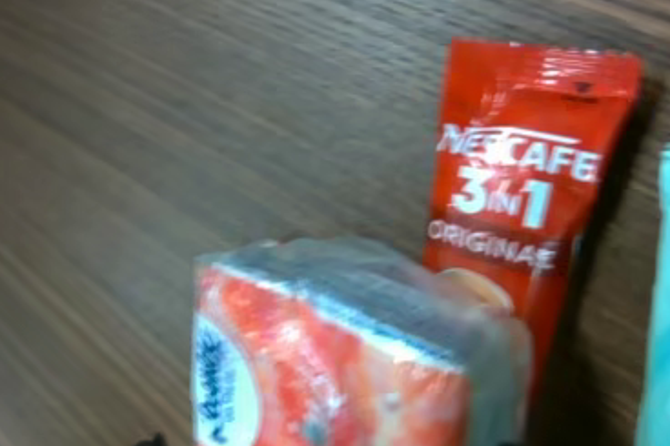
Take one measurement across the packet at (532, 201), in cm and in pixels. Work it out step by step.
Physical size ~ 2.9 cm
Edge pixels: (433, 187), (590, 209)
Apparent size = sqrt((590 - 433)**2 + (209 - 187)**2) = 159 px
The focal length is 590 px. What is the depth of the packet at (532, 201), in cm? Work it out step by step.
Distance from the camera = focal length * physical size / apparent size = 590 * 2.9 / 159 = 10.8 cm
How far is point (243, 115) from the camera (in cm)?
15.0
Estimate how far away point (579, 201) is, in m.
0.102
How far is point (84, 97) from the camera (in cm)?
18.0
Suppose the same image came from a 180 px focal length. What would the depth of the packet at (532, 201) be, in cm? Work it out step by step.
Distance from the camera = focal length * physical size / apparent size = 180 * 2.9 / 159 = 3.3 cm
